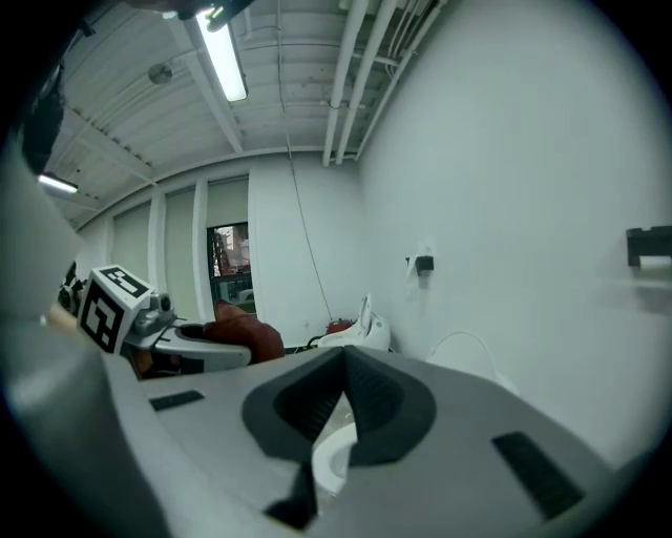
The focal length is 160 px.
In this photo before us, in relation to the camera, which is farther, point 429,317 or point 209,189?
point 209,189

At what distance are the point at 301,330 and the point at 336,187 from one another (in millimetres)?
1999

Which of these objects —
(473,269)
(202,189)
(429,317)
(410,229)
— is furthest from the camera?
(202,189)

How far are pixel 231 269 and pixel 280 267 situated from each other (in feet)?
2.98

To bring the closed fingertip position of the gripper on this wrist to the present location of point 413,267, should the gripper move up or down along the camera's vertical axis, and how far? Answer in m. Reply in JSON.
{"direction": "up", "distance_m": 0.056}

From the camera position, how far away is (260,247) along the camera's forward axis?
1.93 m

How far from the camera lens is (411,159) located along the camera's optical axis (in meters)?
1.01

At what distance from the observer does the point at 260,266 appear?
1924 millimetres

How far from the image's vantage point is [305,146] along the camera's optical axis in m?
1.83

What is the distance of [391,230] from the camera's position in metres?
1.47

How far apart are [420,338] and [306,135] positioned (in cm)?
268.0

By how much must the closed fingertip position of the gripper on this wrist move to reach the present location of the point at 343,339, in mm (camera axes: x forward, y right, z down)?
(1398, 35, 669)

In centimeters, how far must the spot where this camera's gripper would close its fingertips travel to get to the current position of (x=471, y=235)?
89.2

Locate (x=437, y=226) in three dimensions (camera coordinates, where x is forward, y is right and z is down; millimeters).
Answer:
(895, 607, -262)

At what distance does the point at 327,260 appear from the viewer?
2032 millimetres

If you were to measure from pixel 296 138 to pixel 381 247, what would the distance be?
1.88 meters

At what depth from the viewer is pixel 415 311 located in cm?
119.2

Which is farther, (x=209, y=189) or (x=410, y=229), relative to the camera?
(x=209, y=189)

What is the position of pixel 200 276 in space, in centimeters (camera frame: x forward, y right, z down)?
(183.7, -202.9, 13.0)

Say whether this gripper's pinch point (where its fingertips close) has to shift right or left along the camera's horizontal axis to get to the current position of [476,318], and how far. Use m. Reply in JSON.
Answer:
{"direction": "right", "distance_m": 0.707}

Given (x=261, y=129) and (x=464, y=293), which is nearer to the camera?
(x=464, y=293)

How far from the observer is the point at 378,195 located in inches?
64.24

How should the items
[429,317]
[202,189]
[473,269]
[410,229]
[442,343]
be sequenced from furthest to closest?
[202,189]
[410,229]
[429,317]
[473,269]
[442,343]

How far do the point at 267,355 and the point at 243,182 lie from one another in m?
2.82

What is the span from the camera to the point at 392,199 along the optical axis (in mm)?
1378

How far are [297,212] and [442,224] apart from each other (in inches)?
67.86

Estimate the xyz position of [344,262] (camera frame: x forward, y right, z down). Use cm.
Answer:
(205.6, 5.1, -7.4)
